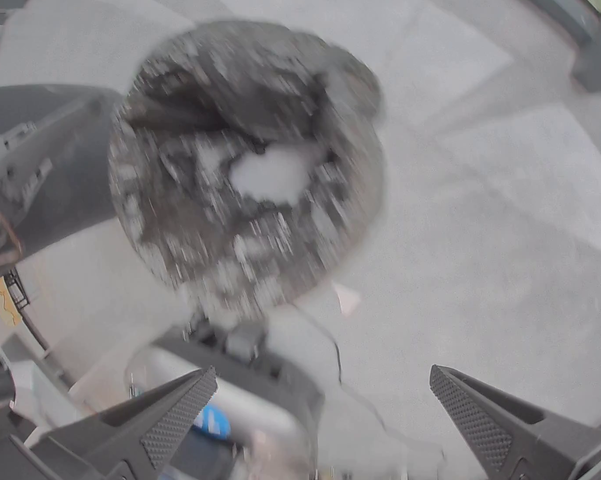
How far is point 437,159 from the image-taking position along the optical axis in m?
0.305

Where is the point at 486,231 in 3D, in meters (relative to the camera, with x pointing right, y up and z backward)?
(0.316, 0.021, -0.314)

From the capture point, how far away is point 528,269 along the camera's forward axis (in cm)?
30.6

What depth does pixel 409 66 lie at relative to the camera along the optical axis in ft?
0.862

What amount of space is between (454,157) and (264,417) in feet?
1.654

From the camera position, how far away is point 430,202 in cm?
33.0

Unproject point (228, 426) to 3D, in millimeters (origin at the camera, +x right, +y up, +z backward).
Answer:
(-126, -302, -295)

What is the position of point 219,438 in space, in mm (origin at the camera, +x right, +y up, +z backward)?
(-147, -335, -296)

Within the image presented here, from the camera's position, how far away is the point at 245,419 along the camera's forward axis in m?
0.295

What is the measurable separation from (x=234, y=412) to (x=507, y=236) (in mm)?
551

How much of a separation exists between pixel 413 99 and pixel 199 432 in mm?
639

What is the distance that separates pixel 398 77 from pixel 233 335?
1.693ft

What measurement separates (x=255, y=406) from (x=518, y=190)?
0.554 m

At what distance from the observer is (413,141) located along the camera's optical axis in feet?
1.008

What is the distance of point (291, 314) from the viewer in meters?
0.491

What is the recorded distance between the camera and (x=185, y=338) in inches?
15.20

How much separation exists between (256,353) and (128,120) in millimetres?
418

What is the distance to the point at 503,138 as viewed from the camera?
0.261 m
